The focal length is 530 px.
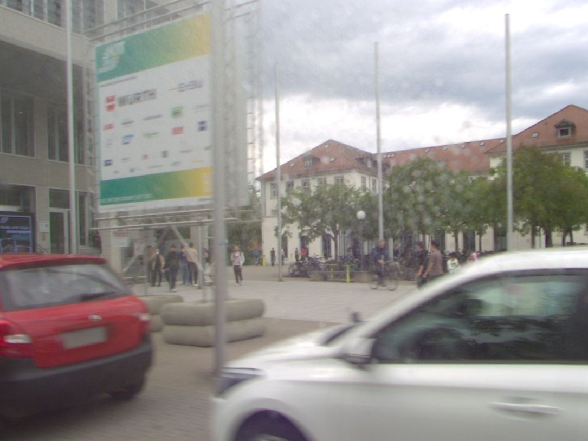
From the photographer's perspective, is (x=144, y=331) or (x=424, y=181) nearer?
(x=144, y=331)

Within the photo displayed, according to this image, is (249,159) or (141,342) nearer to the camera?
(141,342)

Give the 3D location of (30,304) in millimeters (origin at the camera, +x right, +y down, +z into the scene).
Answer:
(-2365, 732, 4940)

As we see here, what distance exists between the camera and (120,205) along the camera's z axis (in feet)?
32.6

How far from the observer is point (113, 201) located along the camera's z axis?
10.0 meters

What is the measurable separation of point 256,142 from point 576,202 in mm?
17889

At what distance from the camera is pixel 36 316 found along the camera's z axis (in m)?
4.39

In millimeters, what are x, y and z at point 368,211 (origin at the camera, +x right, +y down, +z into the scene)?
(3929, -444, 27659)

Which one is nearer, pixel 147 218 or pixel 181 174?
pixel 181 174

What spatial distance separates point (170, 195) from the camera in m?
9.25

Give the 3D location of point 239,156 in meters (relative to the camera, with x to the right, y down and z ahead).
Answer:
(-0.90, -1.04, 9.20)

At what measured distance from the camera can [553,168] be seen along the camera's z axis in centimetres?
2356

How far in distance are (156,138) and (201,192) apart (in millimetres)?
1376

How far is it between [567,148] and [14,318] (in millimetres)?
56876

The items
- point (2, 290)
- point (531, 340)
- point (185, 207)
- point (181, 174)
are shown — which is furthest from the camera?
point (185, 207)

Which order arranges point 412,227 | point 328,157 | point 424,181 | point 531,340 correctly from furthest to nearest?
point 328,157 → point 412,227 → point 424,181 → point 531,340

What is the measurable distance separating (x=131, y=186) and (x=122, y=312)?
5.18 m

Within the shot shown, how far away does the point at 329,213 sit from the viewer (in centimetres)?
2811

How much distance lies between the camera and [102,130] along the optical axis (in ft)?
33.7

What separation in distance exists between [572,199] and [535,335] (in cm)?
2140

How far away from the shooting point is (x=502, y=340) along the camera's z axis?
11.6 feet

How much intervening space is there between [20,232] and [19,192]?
18689 millimetres

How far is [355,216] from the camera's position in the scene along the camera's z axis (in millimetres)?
29173
